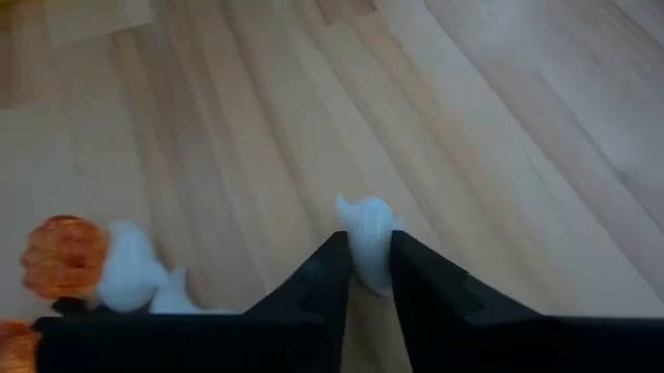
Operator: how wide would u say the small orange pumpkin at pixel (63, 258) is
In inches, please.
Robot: Best guess: 0.8 inches.
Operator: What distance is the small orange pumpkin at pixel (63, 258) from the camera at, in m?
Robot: Roughly 0.095 meters.
